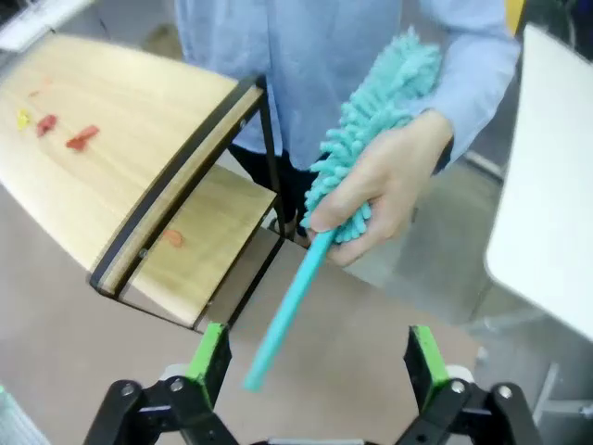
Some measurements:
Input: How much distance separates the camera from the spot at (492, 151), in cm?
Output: Around 143.1cm.
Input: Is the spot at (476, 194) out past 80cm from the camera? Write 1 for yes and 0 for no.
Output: 1
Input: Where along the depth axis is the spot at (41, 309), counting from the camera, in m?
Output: Around 0.603m.
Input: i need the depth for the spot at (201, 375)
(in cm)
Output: Around 10.2cm.
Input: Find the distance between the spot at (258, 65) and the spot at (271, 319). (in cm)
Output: Around 38.6cm.
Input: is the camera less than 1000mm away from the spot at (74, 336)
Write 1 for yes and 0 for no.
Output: 1
